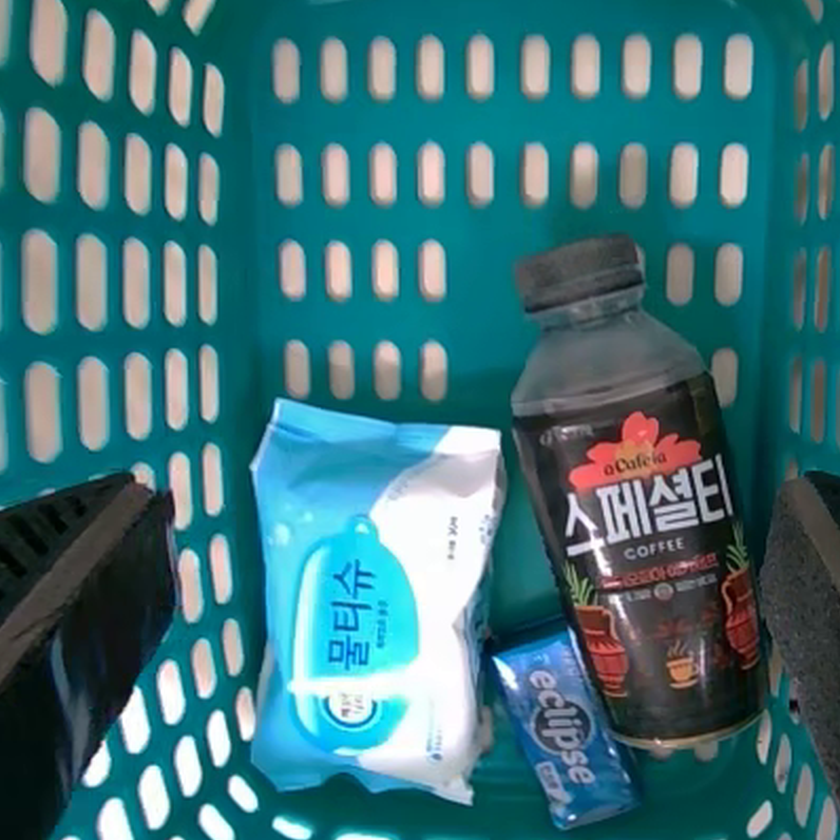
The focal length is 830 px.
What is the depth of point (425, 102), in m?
0.30
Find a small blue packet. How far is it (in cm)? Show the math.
Location: (581, 765)
Edges: (527, 642), (605, 818)
Apparent size = √((605 − 527)² + (818 − 642)²) = 193 px
Physical size ≈ 7.6 cm
Depth = focal length × physical size ÷ apparent size = 830 × 7.6 ÷ 193 = 32.7 cm
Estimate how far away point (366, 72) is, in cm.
29.9
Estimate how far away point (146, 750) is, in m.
0.26
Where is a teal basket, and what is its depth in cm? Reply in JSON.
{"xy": [182, 178], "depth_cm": 26.6}
